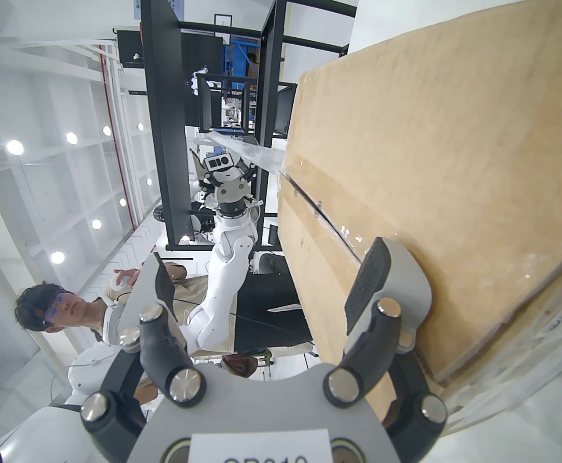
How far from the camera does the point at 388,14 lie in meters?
0.317

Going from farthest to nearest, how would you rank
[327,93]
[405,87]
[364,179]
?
[327,93] → [364,179] → [405,87]

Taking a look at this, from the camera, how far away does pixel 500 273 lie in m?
0.057

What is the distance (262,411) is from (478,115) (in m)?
0.105

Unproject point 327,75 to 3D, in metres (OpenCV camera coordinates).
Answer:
(0.042, -0.128, 0.168)

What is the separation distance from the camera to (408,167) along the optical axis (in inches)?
3.55

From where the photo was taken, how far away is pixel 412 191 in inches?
3.52

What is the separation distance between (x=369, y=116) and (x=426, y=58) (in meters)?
0.039

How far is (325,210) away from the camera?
0.171m

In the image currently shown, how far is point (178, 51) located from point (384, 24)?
0.691 meters

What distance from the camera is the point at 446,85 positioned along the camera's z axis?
71mm

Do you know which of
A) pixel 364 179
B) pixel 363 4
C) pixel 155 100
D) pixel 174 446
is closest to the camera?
pixel 174 446

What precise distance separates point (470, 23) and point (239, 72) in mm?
3218

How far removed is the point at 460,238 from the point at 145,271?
5.12 inches

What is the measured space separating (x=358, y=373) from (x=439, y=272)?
4.8cm

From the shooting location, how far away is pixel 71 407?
355mm

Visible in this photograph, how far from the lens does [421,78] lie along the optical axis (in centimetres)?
8.1

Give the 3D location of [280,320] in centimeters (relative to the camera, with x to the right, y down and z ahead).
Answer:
(1.5, 34.2, 80.5)

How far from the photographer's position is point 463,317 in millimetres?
67

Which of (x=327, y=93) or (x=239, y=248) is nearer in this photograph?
(x=327, y=93)

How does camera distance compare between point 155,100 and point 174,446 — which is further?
point 155,100

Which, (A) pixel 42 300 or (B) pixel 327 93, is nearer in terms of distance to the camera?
(B) pixel 327 93

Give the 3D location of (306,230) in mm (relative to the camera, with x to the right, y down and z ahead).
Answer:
(29, 1, 211)
